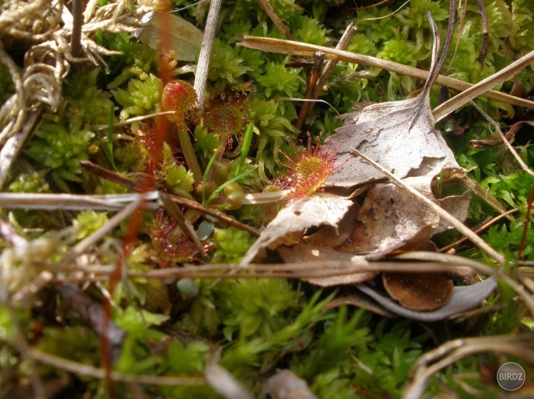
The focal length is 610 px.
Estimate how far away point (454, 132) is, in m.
0.147
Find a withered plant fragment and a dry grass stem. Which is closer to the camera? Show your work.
Withered plant fragment: pixel (418, 289), depth ≈ 10.8 cm
Dry grass stem: pixel (114, 374), depth ≈ 8.5 cm
Comparison: 8.5 < 10.8
Closer to the camera: dry grass stem
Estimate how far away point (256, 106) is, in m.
0.142
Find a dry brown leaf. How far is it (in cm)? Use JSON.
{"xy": [445, 311], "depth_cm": 10.6}
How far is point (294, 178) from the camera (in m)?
0.138
